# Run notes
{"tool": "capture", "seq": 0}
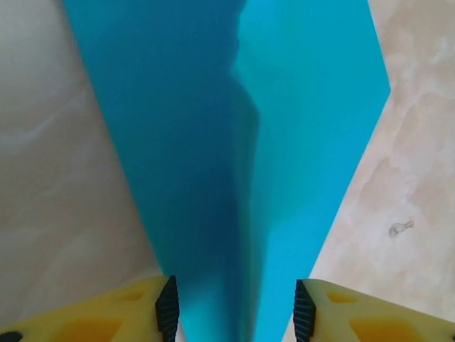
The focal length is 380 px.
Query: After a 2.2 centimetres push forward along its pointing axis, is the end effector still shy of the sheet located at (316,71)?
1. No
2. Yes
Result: 2.
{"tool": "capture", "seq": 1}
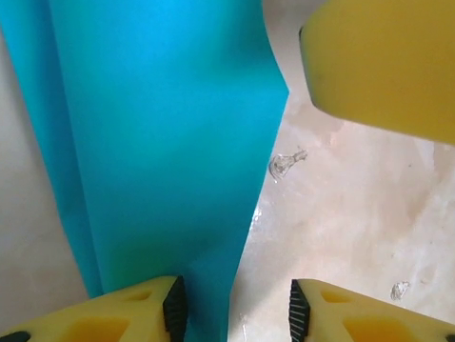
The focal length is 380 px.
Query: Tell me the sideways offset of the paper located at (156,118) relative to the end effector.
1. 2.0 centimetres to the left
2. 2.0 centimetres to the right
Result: 1.
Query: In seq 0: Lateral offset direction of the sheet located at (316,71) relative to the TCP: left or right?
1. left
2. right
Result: 2.
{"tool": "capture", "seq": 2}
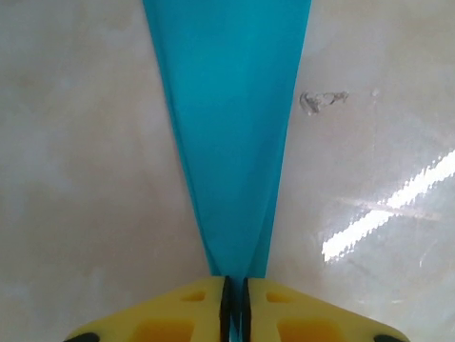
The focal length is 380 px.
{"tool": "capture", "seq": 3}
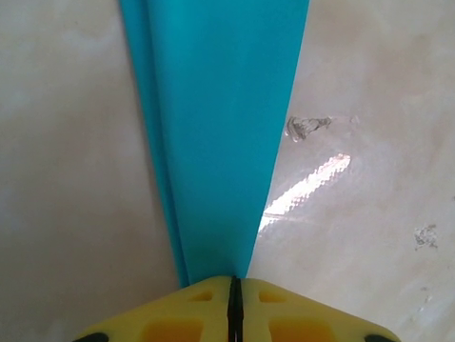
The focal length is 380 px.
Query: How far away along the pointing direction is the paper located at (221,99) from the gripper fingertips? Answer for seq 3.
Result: 1.6 centimetres
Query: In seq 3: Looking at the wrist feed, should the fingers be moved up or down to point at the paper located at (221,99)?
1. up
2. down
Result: 1.
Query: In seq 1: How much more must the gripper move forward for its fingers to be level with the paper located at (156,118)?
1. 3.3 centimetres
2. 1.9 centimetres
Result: 2.
